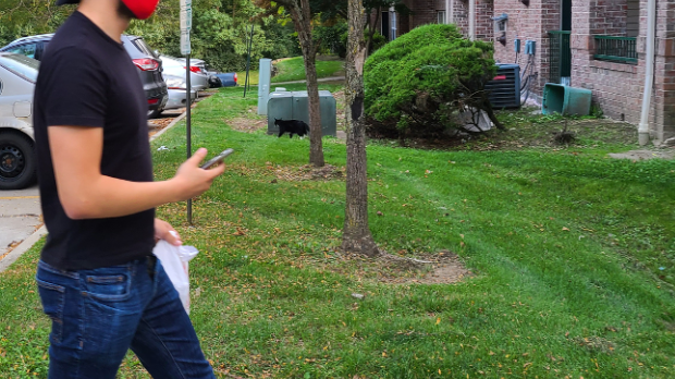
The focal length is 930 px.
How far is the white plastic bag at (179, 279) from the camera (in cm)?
306.4
